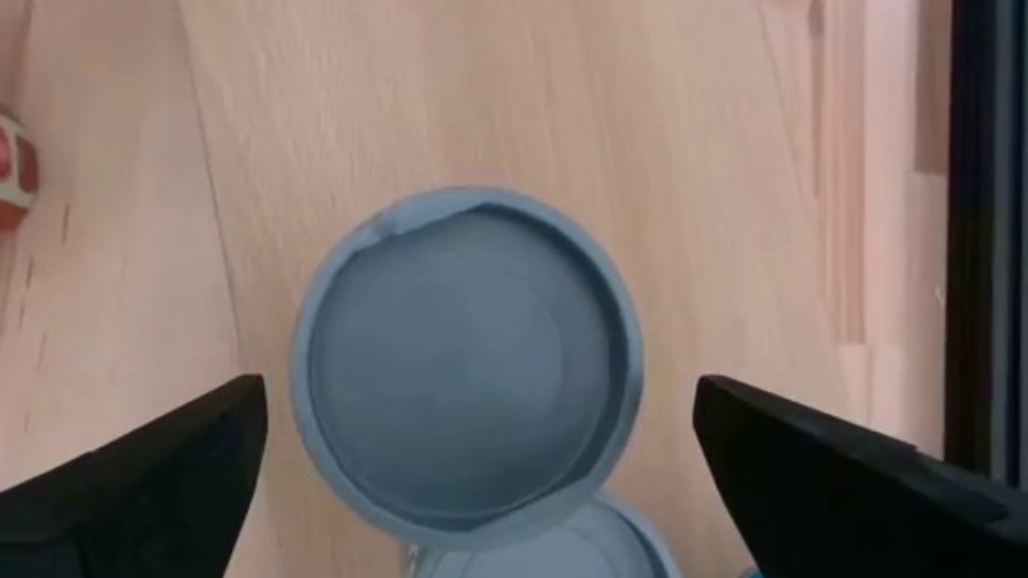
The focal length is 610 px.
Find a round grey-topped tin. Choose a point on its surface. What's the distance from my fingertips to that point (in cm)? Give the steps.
Where the fingertips would meet: pixel (491, 397), depth ≈ 10.9 cm
Round grey-topped tin: pixel (468, 344), depth ≈ 11.9 cm
Ahead = object depth - fingertip depth = 11.9 - 10.9 = 1.0 cm
Right of the fingertips ≈ -0.4 cm
Down from the fingertips ≈ -0.9 cm
Distance = √(ahead² + right² + down²) = √(1.0² + (-0.4)² + (-0.9)²) = 1.4 cm
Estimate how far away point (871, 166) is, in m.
0.27
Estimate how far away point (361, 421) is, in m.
0.12
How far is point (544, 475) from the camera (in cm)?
11.8
